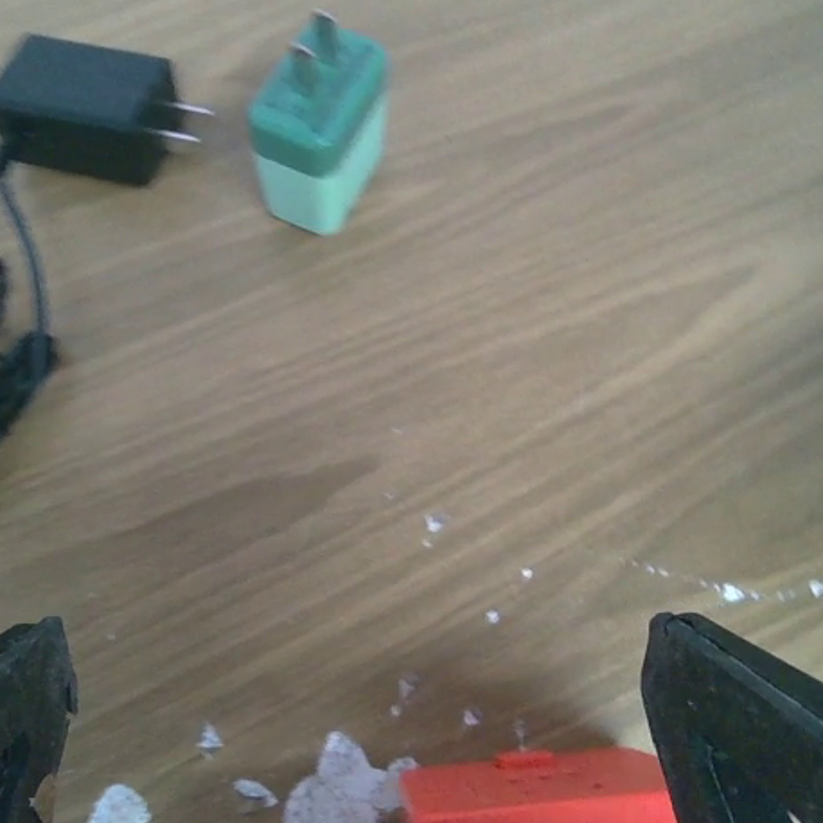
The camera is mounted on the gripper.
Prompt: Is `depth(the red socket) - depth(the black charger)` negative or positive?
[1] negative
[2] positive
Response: [1] negative

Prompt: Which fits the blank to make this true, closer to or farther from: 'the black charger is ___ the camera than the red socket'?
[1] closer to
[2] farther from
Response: [2] farther from

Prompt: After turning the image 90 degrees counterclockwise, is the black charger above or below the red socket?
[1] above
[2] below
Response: [2] below

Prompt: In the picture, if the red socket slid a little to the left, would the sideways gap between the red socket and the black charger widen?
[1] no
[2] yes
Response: [1] no

